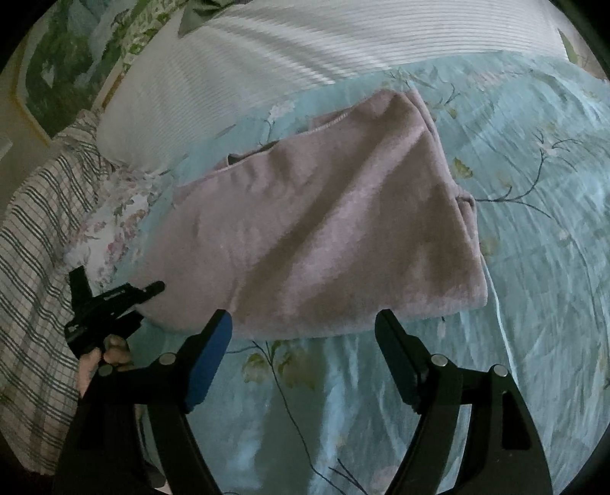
Q: How far away from the viewer does pixel (x=430, y=192) sit in inches?
A: 5.9 inches
Q: How far away from the viewer does the pink garment at (x=324, y=228) sit in inches?
A: 7.3 inches
Q: How far away from the viewer does pixel (x=385, y=195) sit in inches?
A: 6.9 inches
